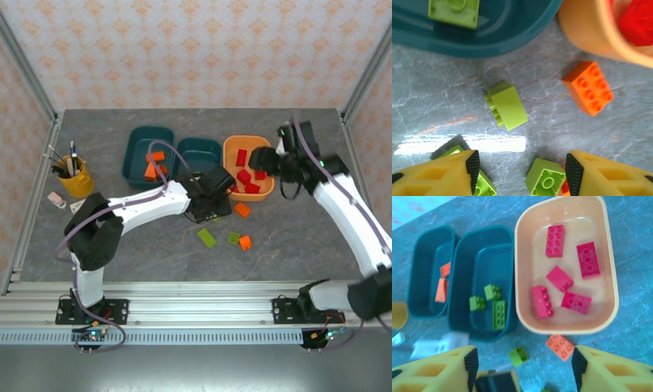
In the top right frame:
Operator: How wide does the hand have to open to take the loose orange brick at (589, 88)? Use a full sentence.
Robot: In reality, the loose orange brick at (589, 88) is 3.7 cm wide.
Operator: How distant is the lime wedge brick at (506, 106) from the loose orange brick at (589, 88)? Use a full sentence.
Robot: Between the loose orange brick at (589, 88) and the lime wedge brick at (506, 106), the distance is 8.8 cm.
Operator: how long is the lime wedge brick at (506, 106) actually, not in the image
Use a full sentence.
Robot: The longest visible dimension of the lime wedge brick at (506, 106) is 3.9 cm.
Operator: Checking: how far is the lime wedge brick at (506, 106) from my camera right now? Use a full sentence.
Robot: The range from the camera to the lime wedge brick at (506, 106) is 12.2 cm.
